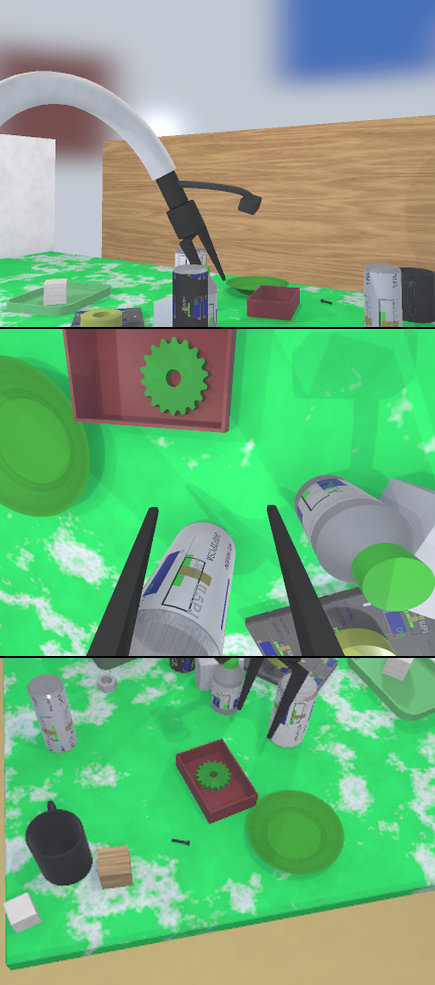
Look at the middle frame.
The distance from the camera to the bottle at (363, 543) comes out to 12 cm.
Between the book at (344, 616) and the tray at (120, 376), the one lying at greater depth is the book.
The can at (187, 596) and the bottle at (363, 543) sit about 10 cm from each other.
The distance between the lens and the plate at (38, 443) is 23 cm.
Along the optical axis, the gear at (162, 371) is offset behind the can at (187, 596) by 5 cm.
